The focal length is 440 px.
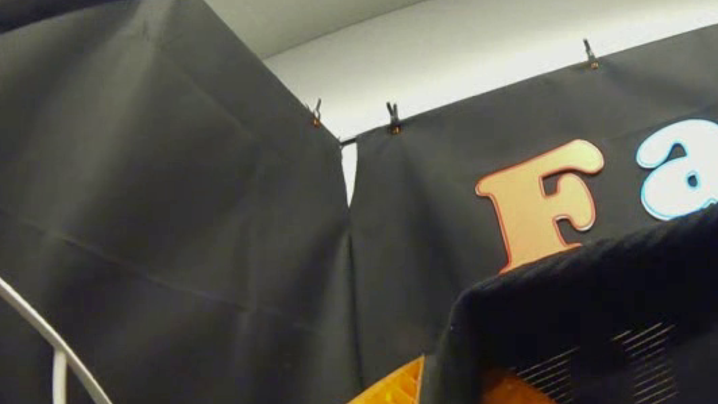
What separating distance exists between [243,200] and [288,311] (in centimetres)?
24.6

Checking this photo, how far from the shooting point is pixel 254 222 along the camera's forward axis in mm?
808

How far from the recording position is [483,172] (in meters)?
0.94

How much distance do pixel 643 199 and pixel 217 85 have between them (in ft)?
2.89

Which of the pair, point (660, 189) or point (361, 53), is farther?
point (361, 53)

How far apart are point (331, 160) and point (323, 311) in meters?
0.47

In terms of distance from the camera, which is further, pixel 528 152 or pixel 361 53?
pixel 361 53

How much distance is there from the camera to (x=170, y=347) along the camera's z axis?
545 millimetres

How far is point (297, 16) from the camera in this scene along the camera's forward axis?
169.3cm

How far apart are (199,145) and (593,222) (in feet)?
2.45

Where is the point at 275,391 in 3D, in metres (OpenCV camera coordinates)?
(-0.152, 0.357, 0.655)

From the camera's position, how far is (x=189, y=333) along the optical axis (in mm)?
584

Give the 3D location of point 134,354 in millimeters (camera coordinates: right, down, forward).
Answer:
(-309, 234, 490)

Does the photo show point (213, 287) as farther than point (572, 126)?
No

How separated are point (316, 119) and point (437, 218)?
467mm

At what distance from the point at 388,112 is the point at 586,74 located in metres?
0.58

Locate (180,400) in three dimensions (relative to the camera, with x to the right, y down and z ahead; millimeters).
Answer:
(-262, 315, 509)

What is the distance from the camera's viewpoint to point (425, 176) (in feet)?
3.38

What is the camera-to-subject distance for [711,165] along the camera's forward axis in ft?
1.99

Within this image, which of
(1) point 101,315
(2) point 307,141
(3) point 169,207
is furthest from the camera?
(2) point 307,141

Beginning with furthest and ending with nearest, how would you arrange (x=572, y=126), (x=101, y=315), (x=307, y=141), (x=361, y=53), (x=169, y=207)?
(x=361, y=53) → (x=307, y=141) → (x=572, y=126) → (x=169, y=207) → (x=101, y=315)

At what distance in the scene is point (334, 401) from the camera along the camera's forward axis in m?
0.73

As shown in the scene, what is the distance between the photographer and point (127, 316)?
50.8 cm
